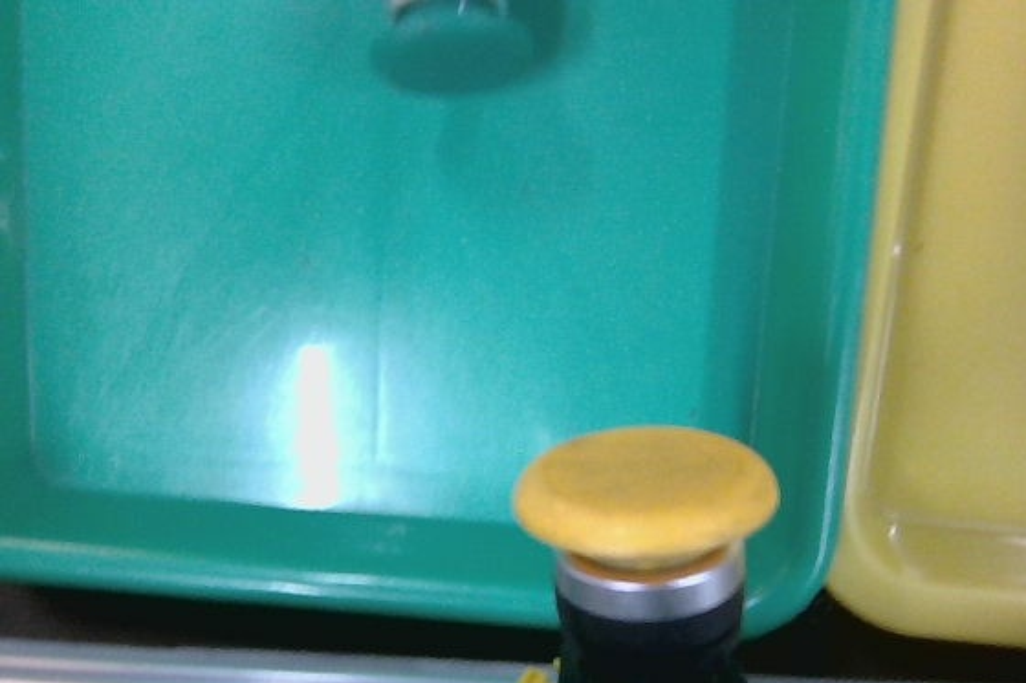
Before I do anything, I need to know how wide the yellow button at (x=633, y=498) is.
The yellow button at (x=633, y=498): about 0.043 meters.
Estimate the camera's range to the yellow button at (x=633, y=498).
The depth is 0.131 meters.
